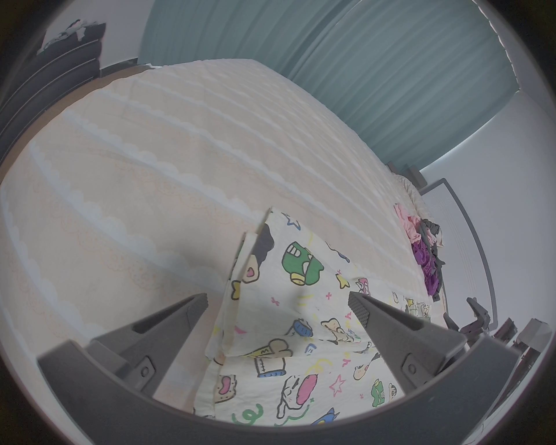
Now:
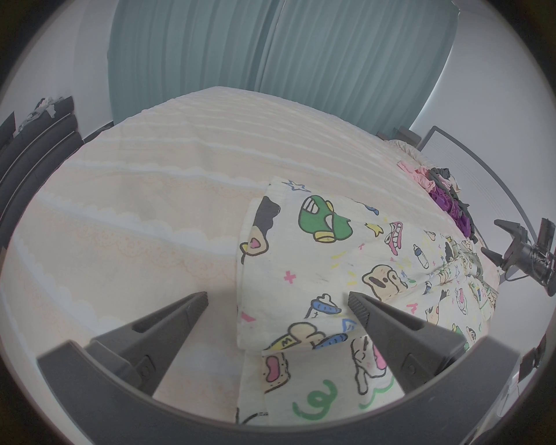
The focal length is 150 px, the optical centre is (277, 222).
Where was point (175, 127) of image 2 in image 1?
[189, 105]
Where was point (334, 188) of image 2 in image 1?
[323, 230]
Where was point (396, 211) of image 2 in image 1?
[371, 263]
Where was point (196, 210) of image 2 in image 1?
[183, 232]
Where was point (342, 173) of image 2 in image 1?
[337, 212]
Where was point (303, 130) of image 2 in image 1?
[318, 147]
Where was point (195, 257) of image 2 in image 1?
[175, 285]
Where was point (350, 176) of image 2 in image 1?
[343, 217]
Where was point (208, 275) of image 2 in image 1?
hidden
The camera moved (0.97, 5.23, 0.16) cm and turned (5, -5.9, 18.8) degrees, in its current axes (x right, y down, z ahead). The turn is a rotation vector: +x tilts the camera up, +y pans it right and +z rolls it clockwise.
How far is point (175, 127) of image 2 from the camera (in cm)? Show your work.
Match in image 1: (189, 105)
Lens distortion: too large to triangulate
Depth ≈ 21.4 cm
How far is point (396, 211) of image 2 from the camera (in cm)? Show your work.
Match in image 1: (371, 263)
Lens distortion: too large to triangulate
Depth ≈ 22.3 cm
